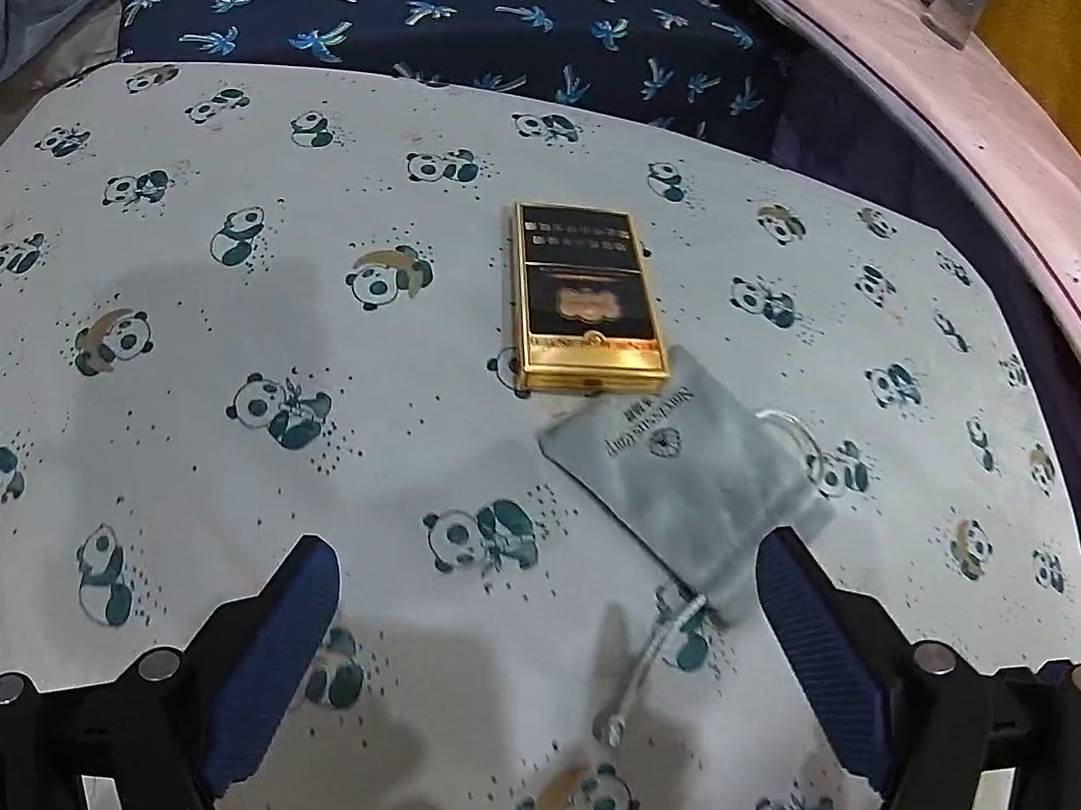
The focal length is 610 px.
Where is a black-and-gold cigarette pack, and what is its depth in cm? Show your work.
Position in the image: (587, 330)
Edge pixels: (514, 299), (651, 297)
Size in pixels = √((651 - 514)² + (299 - 297)²) = 137 px
Actual size ≈ 5.5 cm
Distance = focal length × actual size / size in pixels = 610 × 5.5 / 137 = 24.5 cm
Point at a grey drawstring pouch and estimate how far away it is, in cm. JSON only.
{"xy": [697, 478], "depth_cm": 21.7}
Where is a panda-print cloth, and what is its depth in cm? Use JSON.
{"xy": [246, 357], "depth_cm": 20.3}
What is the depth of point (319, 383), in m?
0.204
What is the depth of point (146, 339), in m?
0.195
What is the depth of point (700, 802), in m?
0.153
